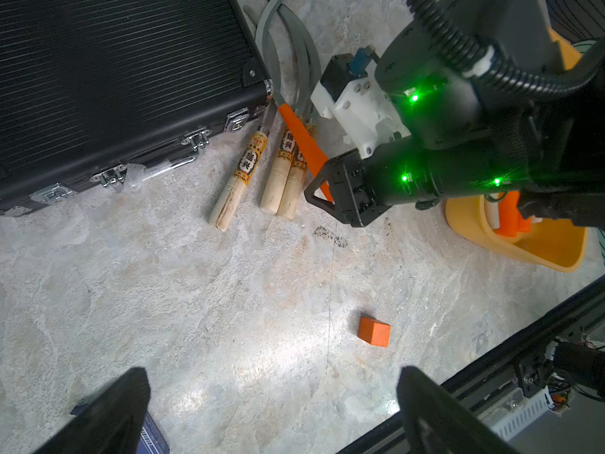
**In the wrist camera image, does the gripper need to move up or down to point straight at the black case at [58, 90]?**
Up.

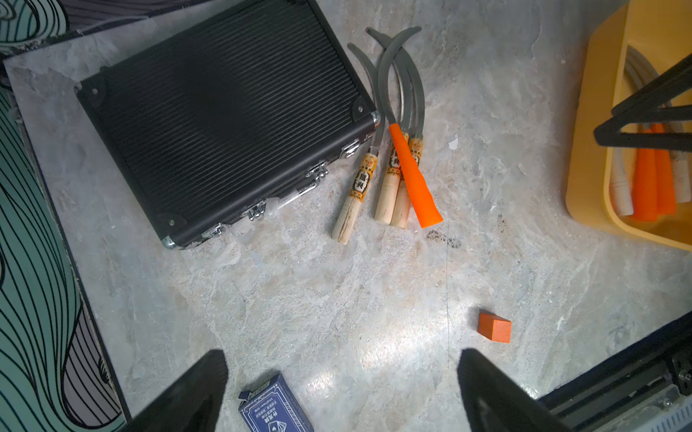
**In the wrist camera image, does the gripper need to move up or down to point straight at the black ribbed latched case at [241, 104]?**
Up.

